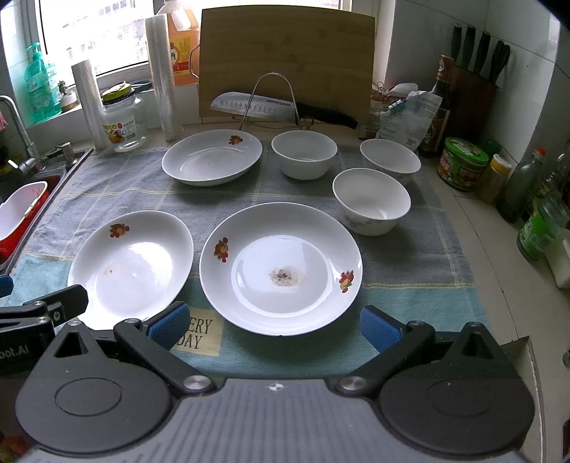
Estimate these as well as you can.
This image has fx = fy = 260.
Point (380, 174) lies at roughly 370 mm from the camera.
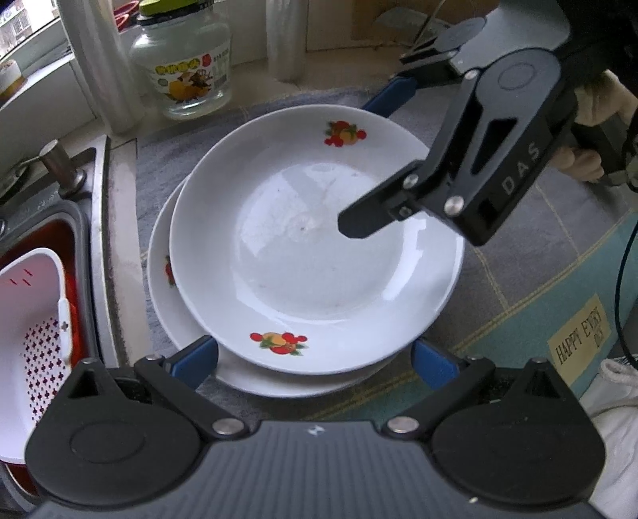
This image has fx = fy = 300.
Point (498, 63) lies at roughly 87 mm from the camera.
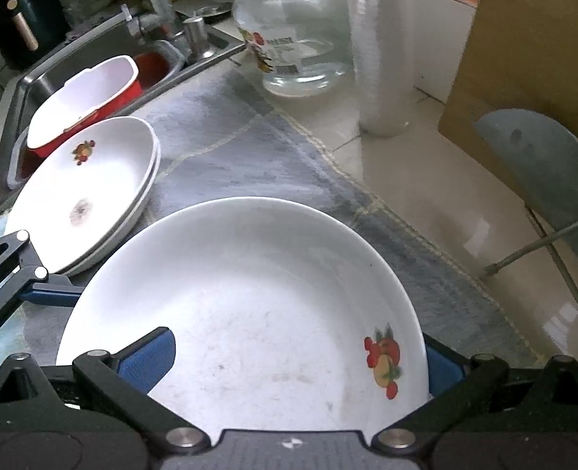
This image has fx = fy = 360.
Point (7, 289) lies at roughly 149 mm from the camera.
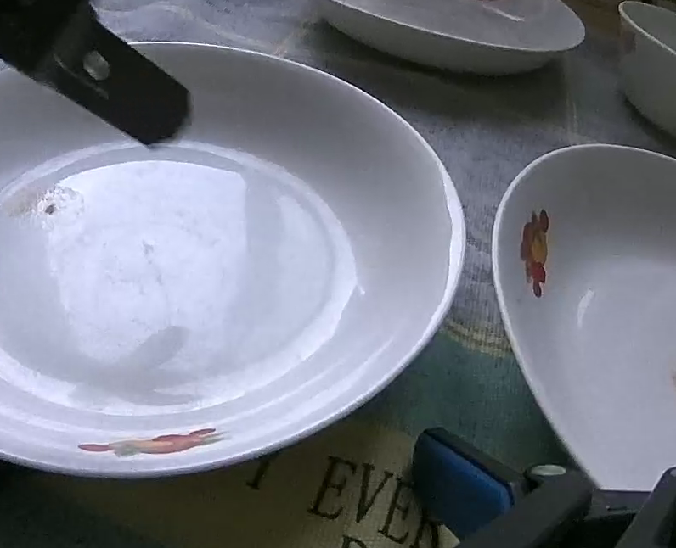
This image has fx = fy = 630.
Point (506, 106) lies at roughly 314 mm from the camera.
